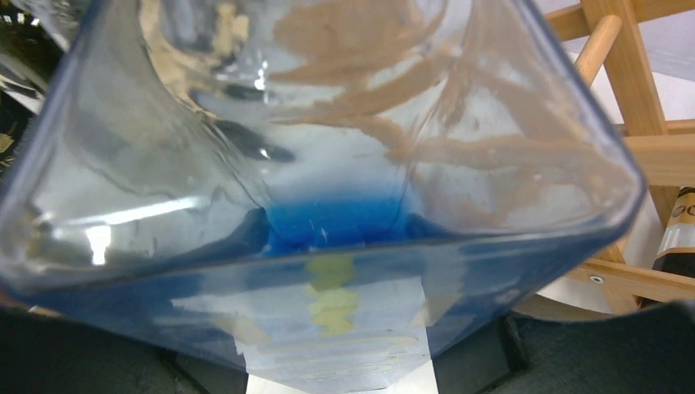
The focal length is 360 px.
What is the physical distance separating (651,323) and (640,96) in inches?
9.93

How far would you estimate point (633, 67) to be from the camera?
8.38 inches

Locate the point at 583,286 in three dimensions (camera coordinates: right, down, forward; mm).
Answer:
(200, 74, 295)

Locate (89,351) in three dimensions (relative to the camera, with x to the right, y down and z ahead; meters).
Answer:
(-0.037, 0.022, 0.050)

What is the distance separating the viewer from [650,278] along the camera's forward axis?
8.65 inches

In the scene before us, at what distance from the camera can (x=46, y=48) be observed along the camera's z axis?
179 mm

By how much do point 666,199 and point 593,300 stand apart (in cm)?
10.3

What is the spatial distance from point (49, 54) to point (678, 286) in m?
0.377

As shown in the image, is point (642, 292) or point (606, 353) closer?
point (606, 353)

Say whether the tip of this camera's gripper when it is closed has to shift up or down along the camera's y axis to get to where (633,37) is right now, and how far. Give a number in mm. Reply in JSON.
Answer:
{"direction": "up", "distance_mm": 109}

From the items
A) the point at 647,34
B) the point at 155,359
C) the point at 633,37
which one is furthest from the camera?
the point at 647,34

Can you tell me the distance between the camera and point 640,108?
229 millimetres

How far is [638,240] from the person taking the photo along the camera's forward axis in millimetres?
305

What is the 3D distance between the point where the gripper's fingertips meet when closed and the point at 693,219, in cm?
24.9

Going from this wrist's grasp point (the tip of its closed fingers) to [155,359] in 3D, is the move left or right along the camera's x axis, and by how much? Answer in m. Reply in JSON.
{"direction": "left", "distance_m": 0.032}

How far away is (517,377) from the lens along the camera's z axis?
2.53 inches

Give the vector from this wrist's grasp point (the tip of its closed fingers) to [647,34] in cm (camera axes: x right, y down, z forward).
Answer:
(31.7, -18.9, 21.9)

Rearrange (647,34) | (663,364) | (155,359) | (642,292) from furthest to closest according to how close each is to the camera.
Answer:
(647,34) → (642,292) → (155,359) → (663,364)

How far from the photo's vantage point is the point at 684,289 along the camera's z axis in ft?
0.692

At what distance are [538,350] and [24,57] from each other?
0.255 meters

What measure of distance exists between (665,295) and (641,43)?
0.153 m

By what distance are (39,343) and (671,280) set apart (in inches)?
11.56

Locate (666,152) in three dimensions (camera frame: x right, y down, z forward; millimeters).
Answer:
(118, -17, 129)

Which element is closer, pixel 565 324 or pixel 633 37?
pixel 565 324

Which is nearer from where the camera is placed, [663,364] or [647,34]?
[663,364]

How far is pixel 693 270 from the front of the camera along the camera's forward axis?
0.218 metres

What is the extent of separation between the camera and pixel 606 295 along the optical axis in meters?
0.263
